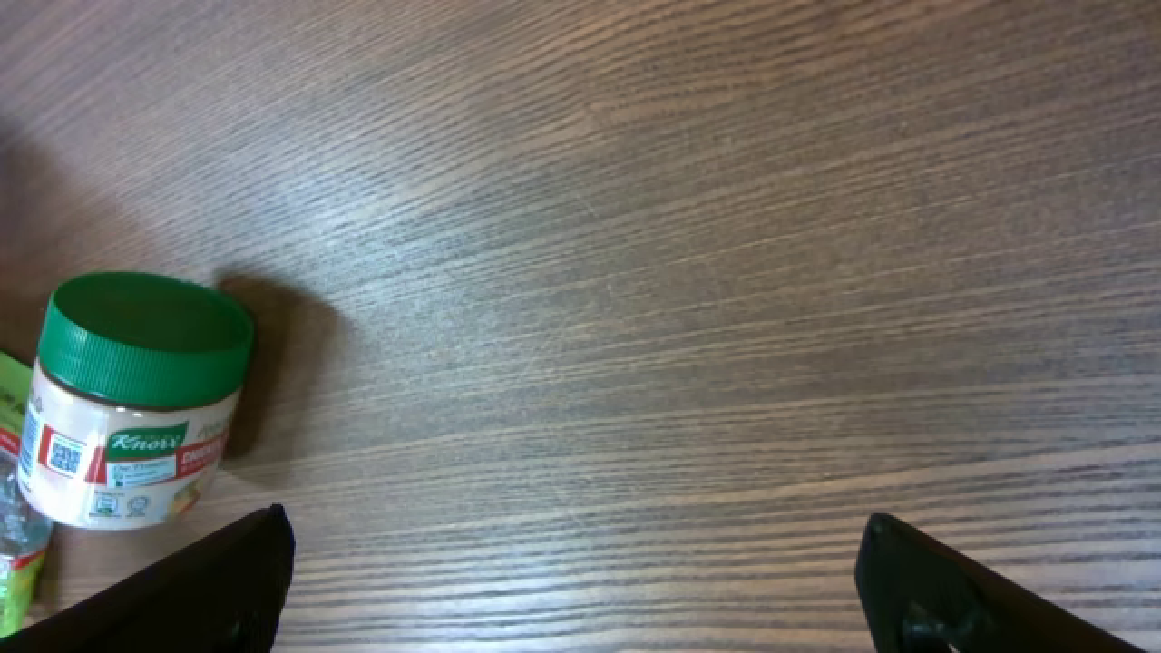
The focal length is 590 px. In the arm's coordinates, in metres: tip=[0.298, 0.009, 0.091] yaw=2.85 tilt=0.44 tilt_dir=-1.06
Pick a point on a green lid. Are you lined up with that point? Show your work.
Green lid: pixel (147, 338)
Going straight down, the gripper lands at: (678, 395)
Offset right in the picture: about -0.177 m
Offset up in the picture: about 0.015 m
Picture right, in the arm's axes = (cos(yaw), sin(yaw)) = (cos(2.85), sin(2.85)) = (-0.958, 0.287)
Picture up, in the arm's axes = (-sin(yaw), cos(yaw)) = (-0.287, -0.958)
Move = offset right * picture right + offset up * picture up = -0.177 * (-0.958, 0.287) + 0.015 * (-0.287, -0.958) = (0.165, -0.065) m
Target = tip + move = (0.298, 0.009) + (0.165, -0.065) = (0.463, -0.056) m
Length of the move = sqrt(0.165^2 + (-0.065)^2) = 0.177 m
Lined up (within 0.02 m)? 0.177 >= 0.02, so no
